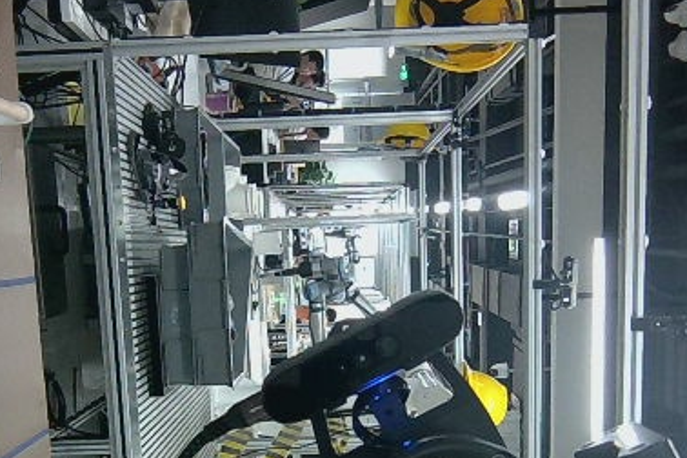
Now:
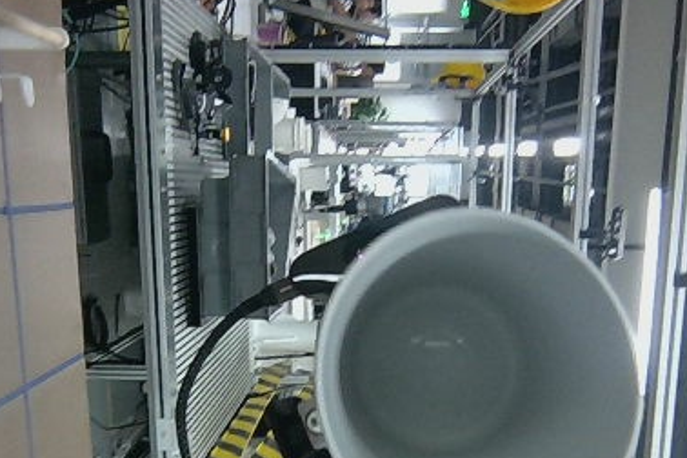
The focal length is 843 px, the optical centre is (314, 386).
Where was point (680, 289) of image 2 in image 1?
[638, 333]
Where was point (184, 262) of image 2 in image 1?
[144, 330]
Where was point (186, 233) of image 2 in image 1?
[145, 302]
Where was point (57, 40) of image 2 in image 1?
[22, 115]
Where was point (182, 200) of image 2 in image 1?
[141, 270]
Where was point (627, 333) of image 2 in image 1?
moved
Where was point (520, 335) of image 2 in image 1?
moved
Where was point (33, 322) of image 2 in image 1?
out of view
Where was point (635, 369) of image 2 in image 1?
moved
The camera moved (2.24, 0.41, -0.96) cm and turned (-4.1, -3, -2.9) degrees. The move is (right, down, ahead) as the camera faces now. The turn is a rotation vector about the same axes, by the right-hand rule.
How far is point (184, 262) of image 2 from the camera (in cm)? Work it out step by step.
Match in image 1: (144, 330)
Lens distortion: small
Without the rotation = (144, 330) rotated by (4.1, 3, 2.9) degrees = (193, 262)
Parallax in x = 193 − 184 = 9 px, too small to triangulate
Depth ≈ 204.4 cm
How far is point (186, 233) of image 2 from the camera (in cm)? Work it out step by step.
Match in image 1: (145, 302)
Lens distortion: small
Without the rotation = (145, 302) rotated by (4.1, 3, 2.9) degrees = (195, 234)
Parallax in x = 195 − 186 = 9 px, too small to triangulate
Depth ≈ 204.7 cm
